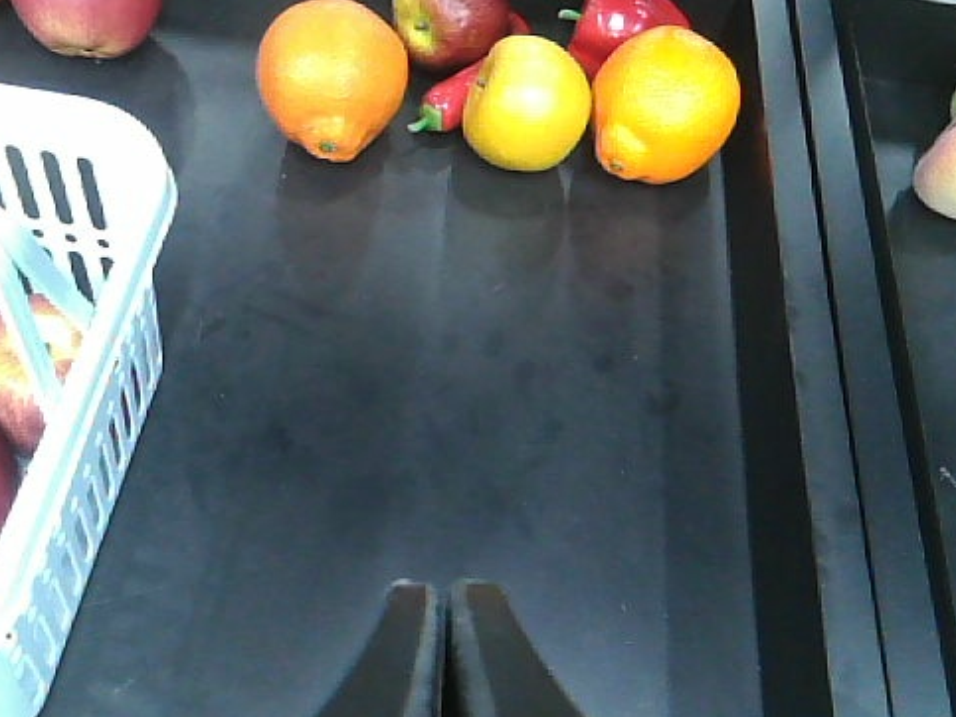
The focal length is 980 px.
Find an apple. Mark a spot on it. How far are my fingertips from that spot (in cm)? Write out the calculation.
Where the fingertips would meet: pixel (453, 656), depth ≈ 12.0 cm
Apple: pixel (450, 6), depth ≈ 63.8 cm
Ahead = object depth − fingertip depth = 63.8 − 12.0 = 51.8 cm
Right of the fingertips ≈ -0.2 cm
Down from the fingertips ≈ -29.1 cm
Total distance = √(ahead² + right² + down²) = √(51.8² + (-0.2)² + (-29.1)²) = 59.4 cm
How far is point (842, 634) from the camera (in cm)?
43.3
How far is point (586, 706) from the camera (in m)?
0.467
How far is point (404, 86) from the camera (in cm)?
62.3
